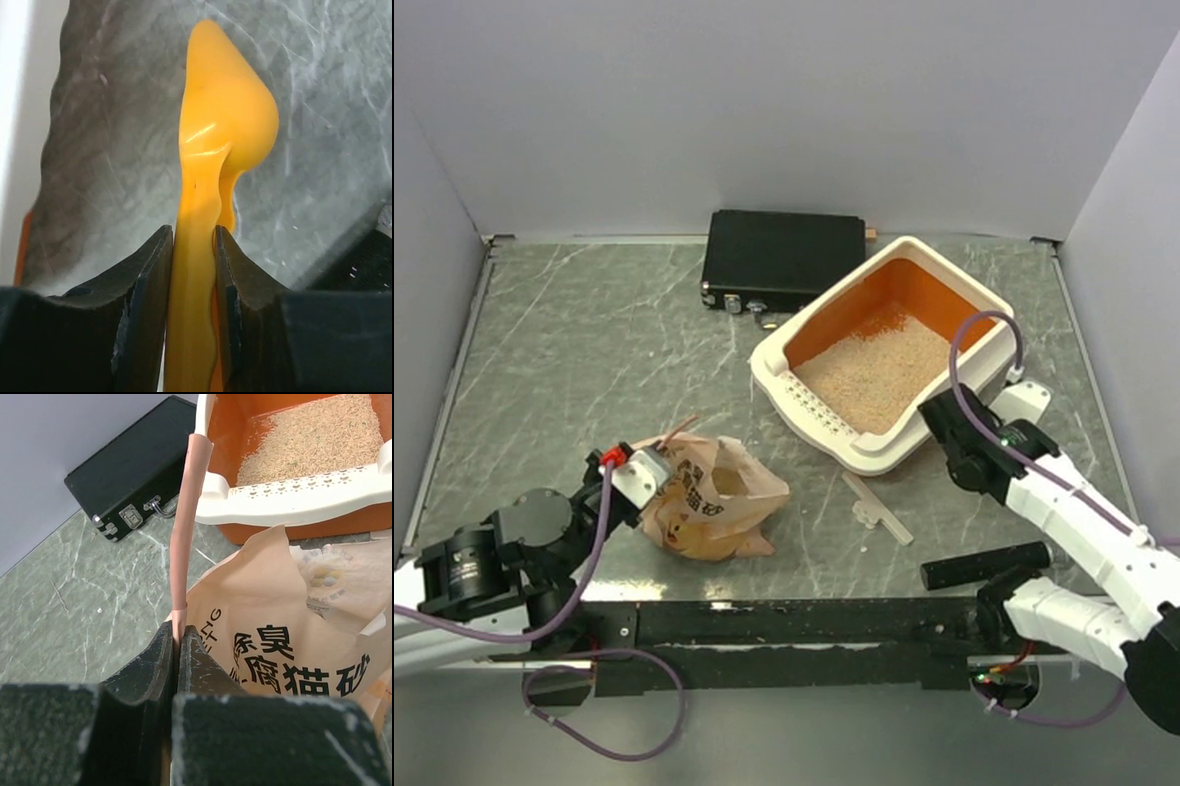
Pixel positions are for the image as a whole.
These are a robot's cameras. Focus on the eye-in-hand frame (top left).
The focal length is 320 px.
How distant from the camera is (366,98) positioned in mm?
244

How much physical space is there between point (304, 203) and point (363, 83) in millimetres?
104

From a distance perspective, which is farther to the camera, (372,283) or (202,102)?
(372,283)

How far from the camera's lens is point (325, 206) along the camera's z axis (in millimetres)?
252

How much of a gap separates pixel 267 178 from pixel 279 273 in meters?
0.08

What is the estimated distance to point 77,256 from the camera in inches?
10.13

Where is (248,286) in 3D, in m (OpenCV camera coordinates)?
(0.013, 0.023, 0.080)

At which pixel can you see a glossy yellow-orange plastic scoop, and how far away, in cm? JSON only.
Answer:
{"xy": [219, 122], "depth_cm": 15.7}

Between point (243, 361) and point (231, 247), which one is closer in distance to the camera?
point (243, 361)

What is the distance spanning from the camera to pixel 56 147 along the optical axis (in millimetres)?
249

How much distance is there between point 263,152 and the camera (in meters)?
0.17

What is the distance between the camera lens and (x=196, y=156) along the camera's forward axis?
15.6 cm

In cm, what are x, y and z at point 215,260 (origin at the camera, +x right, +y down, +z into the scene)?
(0.8, 2.6, 13.0)

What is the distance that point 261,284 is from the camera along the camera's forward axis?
0.08 metres

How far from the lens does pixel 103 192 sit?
0.25 metres

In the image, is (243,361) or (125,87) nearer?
(243,361)

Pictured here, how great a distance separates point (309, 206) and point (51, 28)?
0.21 meters

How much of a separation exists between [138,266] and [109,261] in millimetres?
172
